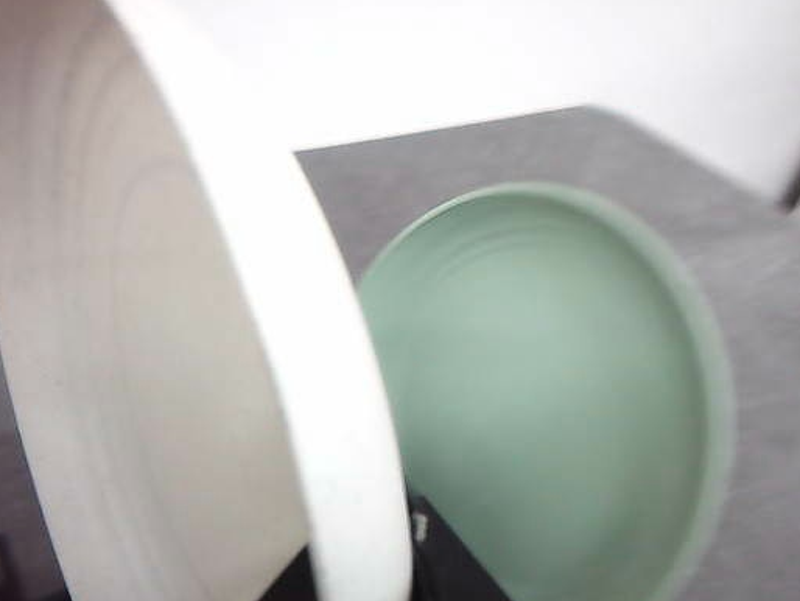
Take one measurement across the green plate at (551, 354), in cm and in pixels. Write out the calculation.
True span ≈ 18.2 cm
Opposite edges: (411, 227), (702, 547)
Span in the image = √((702 - 411)² + (547 - 227)²) = 433 px
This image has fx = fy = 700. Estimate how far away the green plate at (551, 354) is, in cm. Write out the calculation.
Distance from the camera = focal length · true span / span in the image = 700 · 18.2 / 433 = 29.4 cm
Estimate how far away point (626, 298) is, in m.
0.282
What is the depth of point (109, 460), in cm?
23.1
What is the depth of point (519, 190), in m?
0.300
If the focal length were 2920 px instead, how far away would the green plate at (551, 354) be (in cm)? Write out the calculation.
Distance from the camera = focal length · true span / span in the image = 2920 · 18.2 / 433 = 122.7 cm
